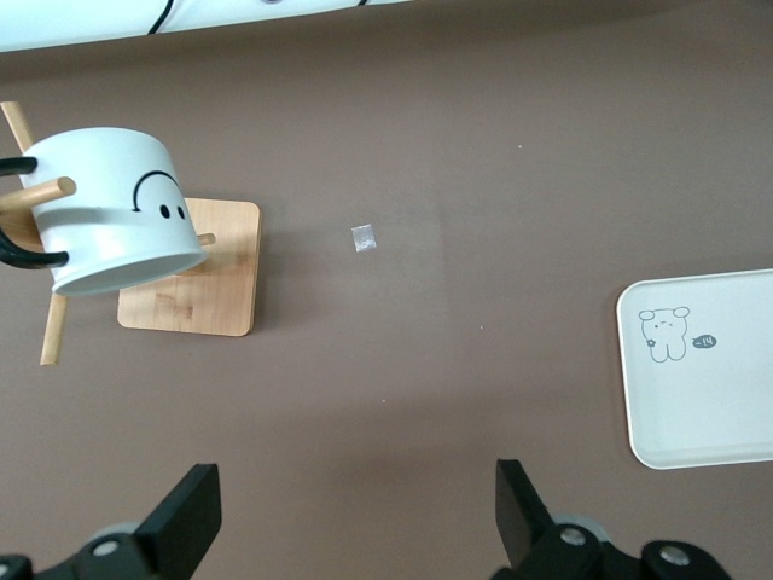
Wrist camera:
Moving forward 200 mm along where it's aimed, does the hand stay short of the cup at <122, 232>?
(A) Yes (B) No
(B)

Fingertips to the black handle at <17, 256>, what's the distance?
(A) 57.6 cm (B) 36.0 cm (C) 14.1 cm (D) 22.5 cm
(D)

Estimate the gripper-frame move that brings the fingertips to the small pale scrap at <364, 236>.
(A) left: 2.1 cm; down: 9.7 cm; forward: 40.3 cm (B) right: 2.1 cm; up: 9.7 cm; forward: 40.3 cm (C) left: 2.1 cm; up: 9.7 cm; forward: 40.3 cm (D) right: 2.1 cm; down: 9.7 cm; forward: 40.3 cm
(C)

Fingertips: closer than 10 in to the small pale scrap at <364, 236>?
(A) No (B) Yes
(A)

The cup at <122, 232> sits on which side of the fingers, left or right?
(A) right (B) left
(B)

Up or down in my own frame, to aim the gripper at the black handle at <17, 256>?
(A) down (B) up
(B)

